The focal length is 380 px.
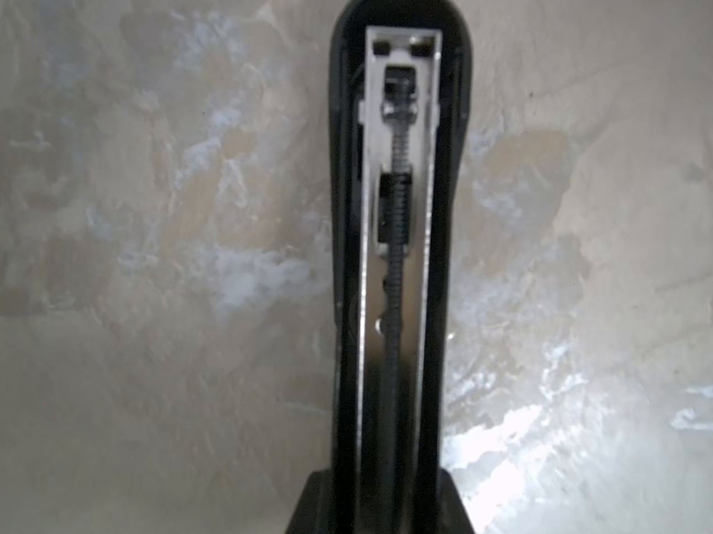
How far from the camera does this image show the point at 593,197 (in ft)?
0.315

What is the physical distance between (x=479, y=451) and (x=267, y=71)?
10.9 centimetres

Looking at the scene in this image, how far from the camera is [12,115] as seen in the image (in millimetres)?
102

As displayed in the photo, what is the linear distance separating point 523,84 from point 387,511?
0.101m

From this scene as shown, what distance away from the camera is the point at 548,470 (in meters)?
0.099

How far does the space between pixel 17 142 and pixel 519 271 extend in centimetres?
13.3

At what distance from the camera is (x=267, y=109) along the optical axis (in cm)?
9.9

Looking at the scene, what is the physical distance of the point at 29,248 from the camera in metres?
0.103

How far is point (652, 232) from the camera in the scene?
96 mm

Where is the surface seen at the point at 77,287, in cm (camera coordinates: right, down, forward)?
(-7.3, 0.5, 10.3)

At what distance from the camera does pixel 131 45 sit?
100 mm

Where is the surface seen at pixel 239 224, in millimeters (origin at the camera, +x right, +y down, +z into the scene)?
(-30, -10, 100)

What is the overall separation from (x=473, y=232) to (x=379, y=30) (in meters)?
0.050

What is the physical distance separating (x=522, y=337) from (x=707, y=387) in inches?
2.09

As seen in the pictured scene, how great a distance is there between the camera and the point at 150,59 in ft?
0.327

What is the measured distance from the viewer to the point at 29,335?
104 mm

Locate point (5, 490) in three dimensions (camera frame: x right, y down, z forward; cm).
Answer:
(-9.5, 5.7, 10.6)

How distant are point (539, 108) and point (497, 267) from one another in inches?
1.57
